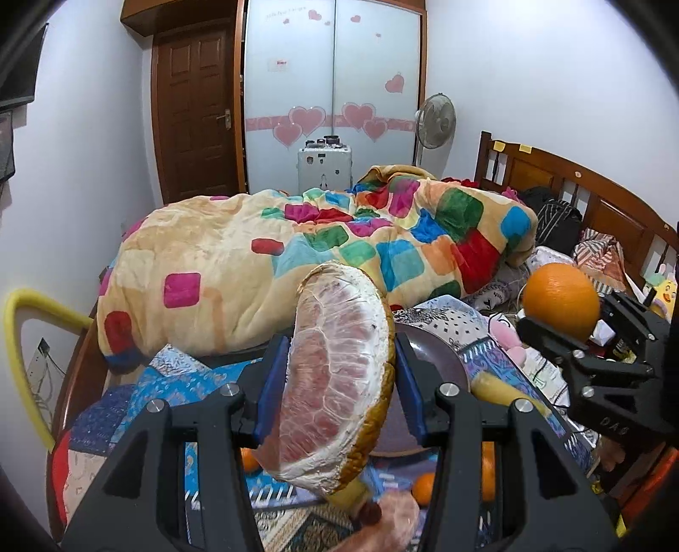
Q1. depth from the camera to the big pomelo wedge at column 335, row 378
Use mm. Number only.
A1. 94

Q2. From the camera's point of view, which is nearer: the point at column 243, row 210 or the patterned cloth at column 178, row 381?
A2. patterned cloth at column 178, row 381

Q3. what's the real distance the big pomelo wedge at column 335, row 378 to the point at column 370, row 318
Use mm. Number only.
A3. 29

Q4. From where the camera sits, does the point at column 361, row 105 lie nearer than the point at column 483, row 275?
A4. No.

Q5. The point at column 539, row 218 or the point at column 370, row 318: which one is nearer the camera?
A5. point at column 370, row 318

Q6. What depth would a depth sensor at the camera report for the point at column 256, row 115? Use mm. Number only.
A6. 1608

